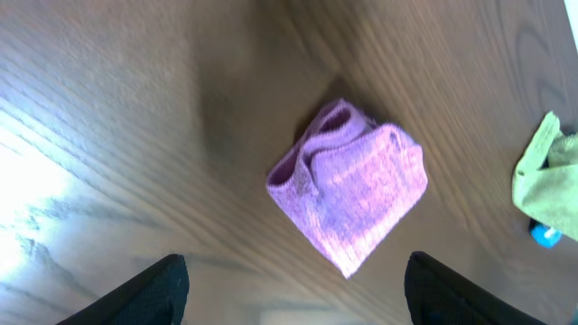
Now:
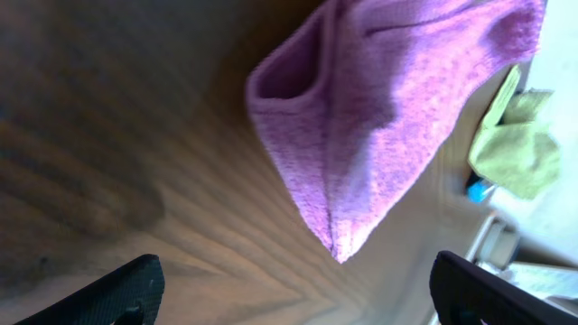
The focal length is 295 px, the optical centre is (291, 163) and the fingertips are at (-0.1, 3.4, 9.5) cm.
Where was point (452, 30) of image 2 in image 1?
[354, 147]
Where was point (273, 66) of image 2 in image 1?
[279, 168]
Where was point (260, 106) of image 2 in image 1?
[270, 189]
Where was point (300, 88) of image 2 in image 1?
[283, 181]
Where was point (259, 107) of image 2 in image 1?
[270, 190]
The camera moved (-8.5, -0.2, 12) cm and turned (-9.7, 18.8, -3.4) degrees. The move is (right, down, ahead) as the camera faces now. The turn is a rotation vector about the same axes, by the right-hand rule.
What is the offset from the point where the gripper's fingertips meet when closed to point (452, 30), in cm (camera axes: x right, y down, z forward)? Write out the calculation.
In image 1: (354, 147)
Lens distortion: small
Corrected for the turn = (354, 147) rotated by (9.7, -18.8, 3.4) degrees = (259, 97)
Parallax in x = 259 - 452 = -193 px
Pixels from centre = 259 - 291 = -32 px
Depth = (focal length * move right - pixels from centre * move ahead) / parallax = (295 * (-8.5) - (-32) * 12) / (-193) = (-2507.5 - (-384)) / (-193) = -2123.5 / (-193) = 11.0 cm
Right of the camera = (x - centre x) * depth / focal length = (452 - 291) * 11.0 / 295 = 6.0 cm
Down from the camera = (y - centre y) * depth / focal length = (30 - 163) * 11.0 / 295 = -5.0 cm
Offset = (right, down, depth) - fingertips = (6.0, -5.0, 11.0) - (-0.1, 3.4, 9.5) = (6.1, -8.4, 1.5) cm
Would the fingertips close on that exact spot? no
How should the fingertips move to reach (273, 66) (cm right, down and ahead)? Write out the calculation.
In image 1: (279, 168)
Lens distortion: small
Corrected for the turn = (279, 168) rotated by (9.7, -18.8, 3.4) degrees = (177, 112)
Parallax in x = 177 - 273 = -96 px
Pixels from centre = 177 - 291 = -114 px
Depth = (focal length * move right - pixels from centre * move ahead) / parallax = (295 * (-8.5) - (-114) * 12) / (-96) = (-2507.5 - (-1368)) / (-96) = -1139.5 / (-96) = 11.9 cm
Right of the camera = (x - centre x) * depth / focal length = (273 - 291) * 11.9 / 295 = -0.7 cm
Down from the camera = (y - centre y) * depth / focal length = (66 - 163) * 11.9 / 295 = -3.9 cm
Offset = (right, down, depth) - fingertips = (-0.7, -3.9, 11.9) - (-0.1, 3.4, 9.5) = (-0.6, -7.3, 2.4) cm
Would the fingertips close on that exact spot? no
